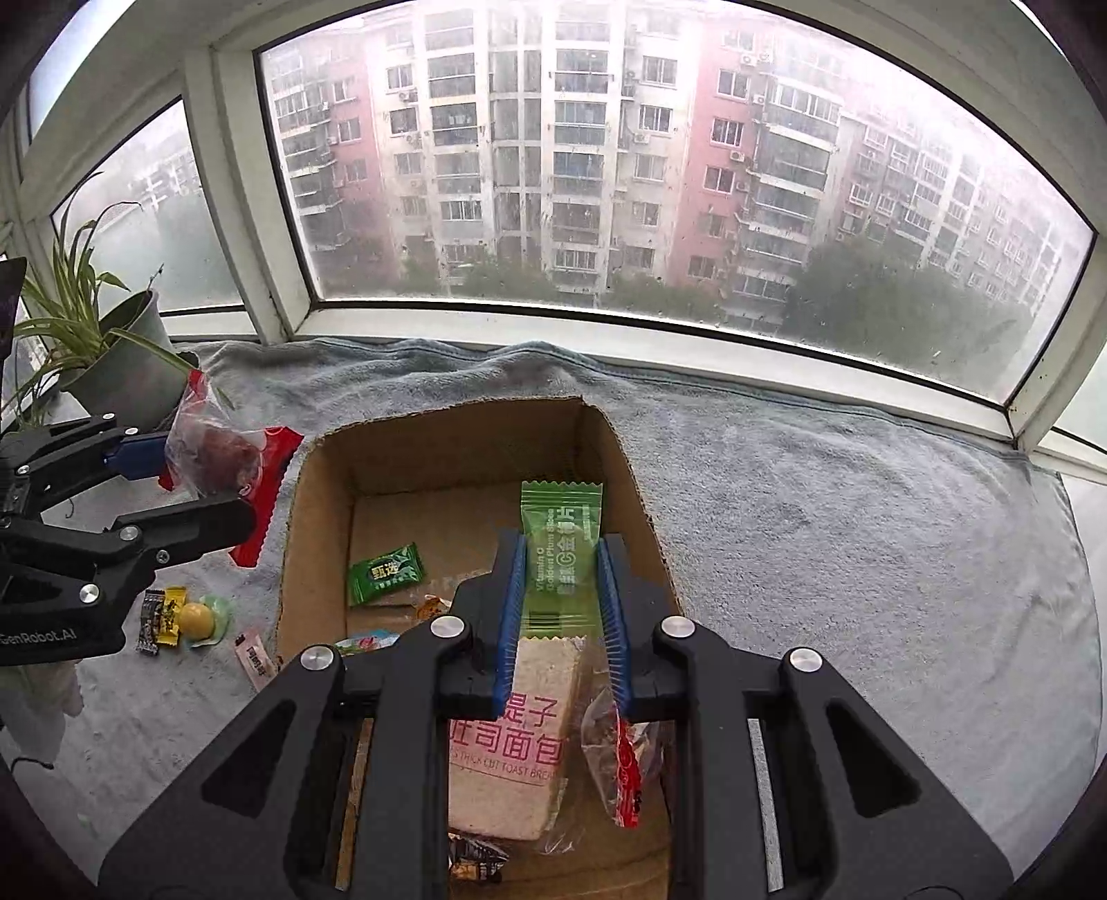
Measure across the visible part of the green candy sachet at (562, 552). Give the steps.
Actual span ≈ 4.3 cm
Edge pixels: (562, 482), (562, 637)
Span in the image = 637 − 482 = 155 px
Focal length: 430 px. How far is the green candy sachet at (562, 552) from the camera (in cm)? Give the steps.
Depth = focal length × actual span / span in the image = 430 × 4.3 / 155 = 11.9 cm
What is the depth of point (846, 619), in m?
0.20
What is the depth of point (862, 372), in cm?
32.4
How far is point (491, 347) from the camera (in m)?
0.34
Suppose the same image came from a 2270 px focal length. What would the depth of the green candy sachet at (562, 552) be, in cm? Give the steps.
Depth = focal length × actual span / span in the image = 2270 × 4.3 / 155 = 63.0 cm
